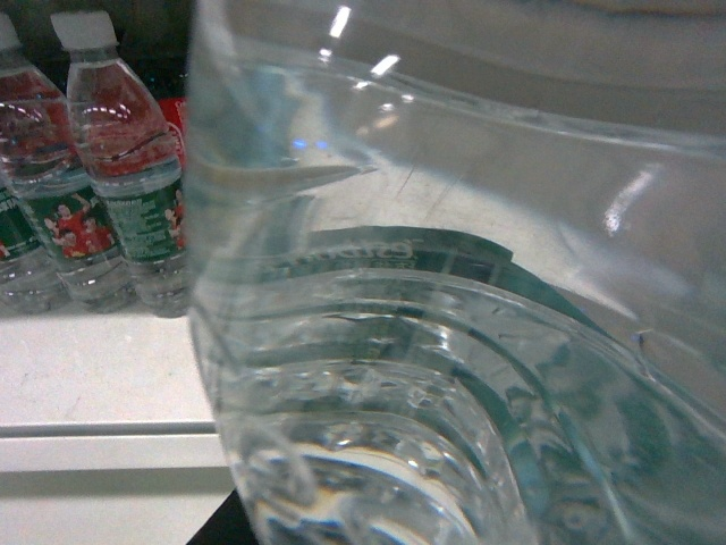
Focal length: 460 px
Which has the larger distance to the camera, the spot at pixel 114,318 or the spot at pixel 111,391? spot at pixel 114,318
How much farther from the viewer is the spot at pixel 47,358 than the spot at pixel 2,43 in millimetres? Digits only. 73
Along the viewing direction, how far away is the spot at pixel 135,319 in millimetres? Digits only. 384
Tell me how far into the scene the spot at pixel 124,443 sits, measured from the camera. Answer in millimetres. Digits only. 306
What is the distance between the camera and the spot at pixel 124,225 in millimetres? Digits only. 322
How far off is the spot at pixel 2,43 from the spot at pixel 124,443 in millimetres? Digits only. 266
